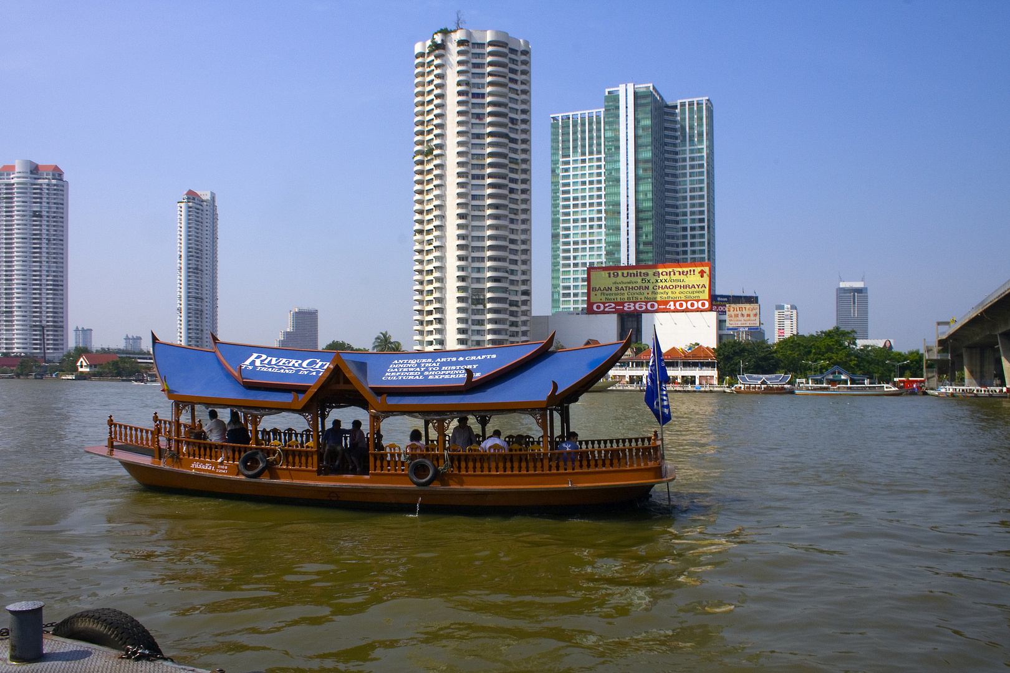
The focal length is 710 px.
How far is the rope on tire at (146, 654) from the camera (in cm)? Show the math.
Opposite edges: (119, 658), (172, 659)
Actual size ≈ 30.8 cm
Size in pixels = √((172 - 119)² + (659 - 658)²) = 53 px
Depth = focal length · actual size / size in pixels = 710 · 30.8 / 53 = 412.6 cm
